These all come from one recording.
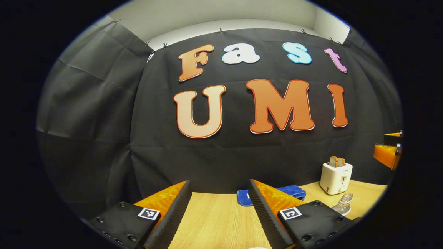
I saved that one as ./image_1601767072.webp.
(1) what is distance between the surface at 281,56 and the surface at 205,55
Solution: about 0.537 m
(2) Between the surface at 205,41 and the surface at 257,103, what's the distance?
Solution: about 0.718 m
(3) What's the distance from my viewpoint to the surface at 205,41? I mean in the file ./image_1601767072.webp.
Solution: about 0.770 m
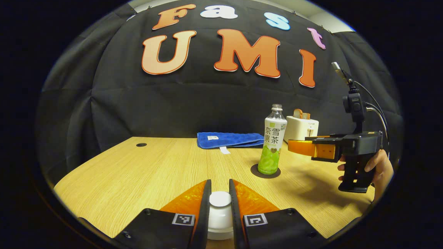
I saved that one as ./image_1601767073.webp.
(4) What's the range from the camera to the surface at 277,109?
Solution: about 0.290 m
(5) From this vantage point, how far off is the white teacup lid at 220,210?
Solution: about 0.084 m
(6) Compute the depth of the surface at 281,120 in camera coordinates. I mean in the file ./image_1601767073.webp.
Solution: about 0.283 m
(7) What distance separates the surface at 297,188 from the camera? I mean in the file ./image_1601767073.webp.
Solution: about 0.232 m
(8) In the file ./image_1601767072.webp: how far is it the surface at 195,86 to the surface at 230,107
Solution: about 0.264 m
